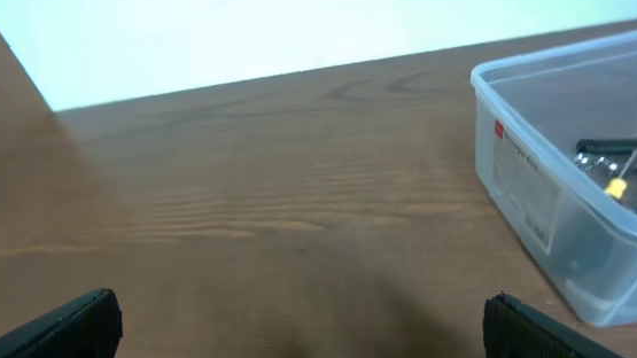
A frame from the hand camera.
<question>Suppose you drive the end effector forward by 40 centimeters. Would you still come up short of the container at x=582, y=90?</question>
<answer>no</answer>
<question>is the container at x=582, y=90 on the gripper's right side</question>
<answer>yes</answer>
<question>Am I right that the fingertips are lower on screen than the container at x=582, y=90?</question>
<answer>yes</answer>
